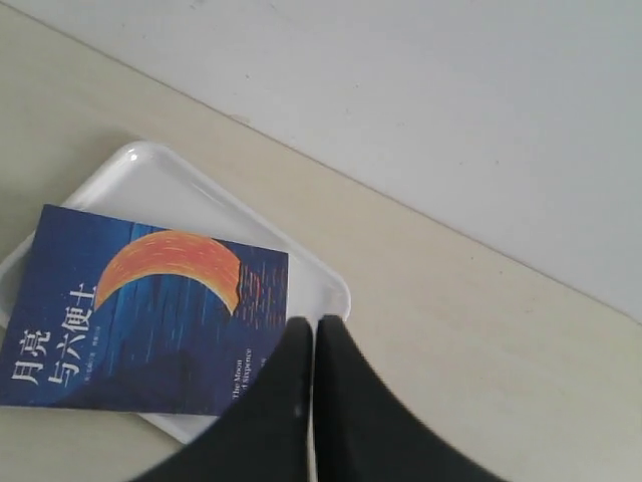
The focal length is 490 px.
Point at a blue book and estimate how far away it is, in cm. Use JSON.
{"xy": [136, 316], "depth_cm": 38.8}
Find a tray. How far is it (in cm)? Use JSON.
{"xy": [130, 188], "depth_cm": 44.6}
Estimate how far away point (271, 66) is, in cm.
44.5
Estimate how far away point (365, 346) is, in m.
0.484
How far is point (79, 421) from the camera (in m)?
0.366
